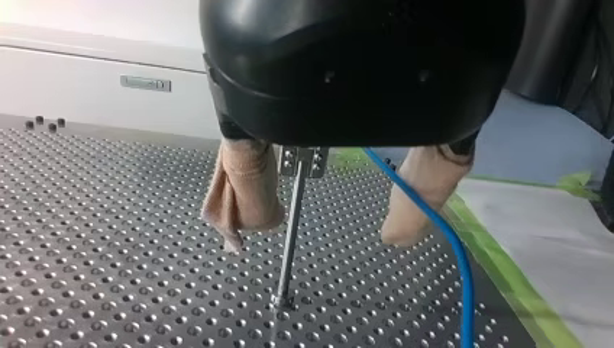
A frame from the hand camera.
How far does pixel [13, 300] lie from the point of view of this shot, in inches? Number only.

11.7

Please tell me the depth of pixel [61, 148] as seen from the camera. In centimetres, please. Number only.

55.0

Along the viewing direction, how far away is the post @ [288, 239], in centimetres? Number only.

31.9

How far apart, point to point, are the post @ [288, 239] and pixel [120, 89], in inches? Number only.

35.8

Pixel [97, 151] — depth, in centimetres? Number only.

56.2

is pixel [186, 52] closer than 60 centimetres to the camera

no

